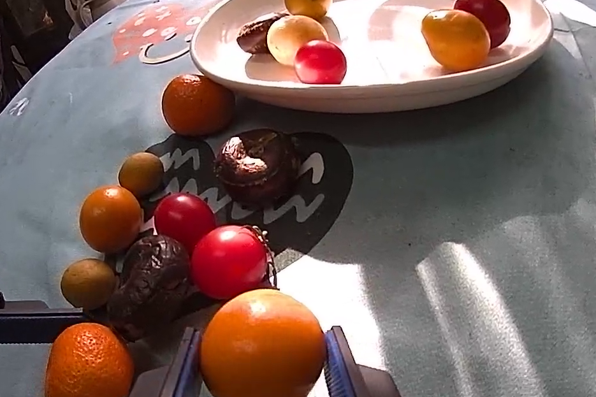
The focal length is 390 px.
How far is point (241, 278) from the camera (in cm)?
15.2
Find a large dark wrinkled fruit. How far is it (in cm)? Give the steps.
Position in the image: (152, 287)
Edges: (131, 340), (170, 238)
Span in the image = sqrt((170 - 131)**2 + (340 - 238)**2) = 109 px
Real span ~ 4.4 cm
Depth = focal length * real span / span in the image = 390 * 4.4 / 109 = 15.7 cm
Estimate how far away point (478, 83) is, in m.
0.153
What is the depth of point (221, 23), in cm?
28.3
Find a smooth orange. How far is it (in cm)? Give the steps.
Position in the image: (262, 345)
Edges: (209, 321), (313, 384)
Span in the image = sqrt((313 - 209)**2 + (384 - 321)**2) = 122 px
Real span ~ 3.5 cm
Depth = focal length * real span / span in the image = 390 * 3.5 / 122 = 11.2 cm
